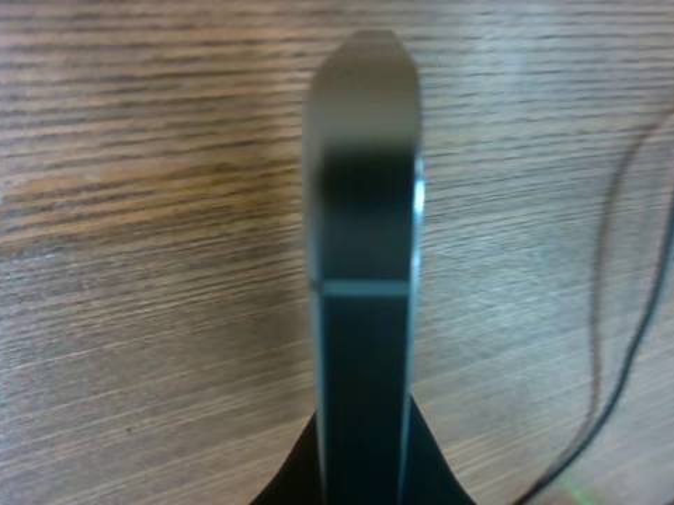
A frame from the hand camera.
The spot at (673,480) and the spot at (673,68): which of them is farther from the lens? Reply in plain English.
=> The spot at (673,480) is more distant.
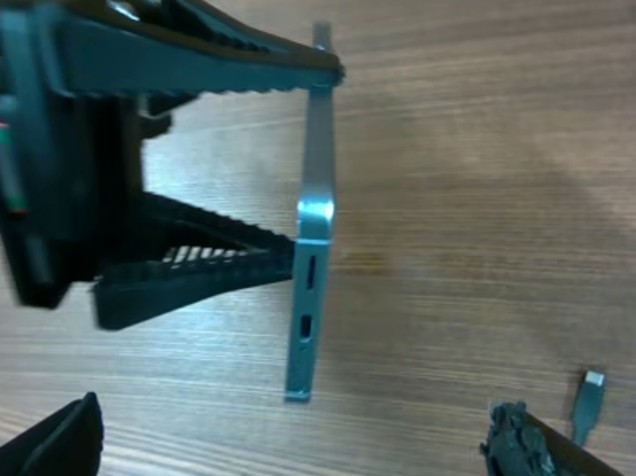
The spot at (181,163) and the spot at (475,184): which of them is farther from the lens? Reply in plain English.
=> The spot at (181,163) is more distant.
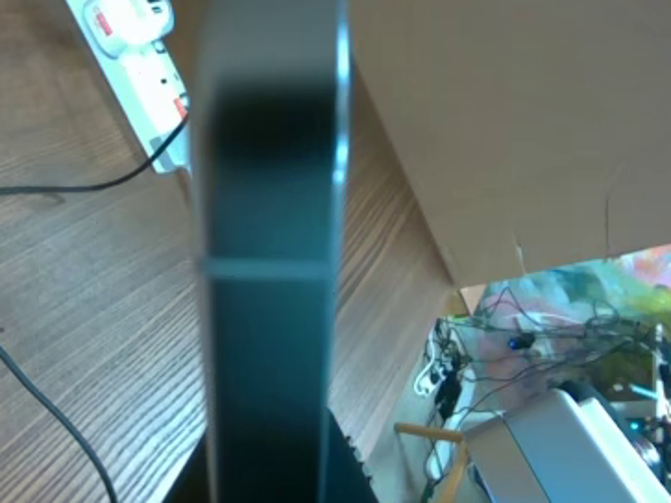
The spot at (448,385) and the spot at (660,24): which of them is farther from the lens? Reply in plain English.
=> The spot at (448,385) is more distant.
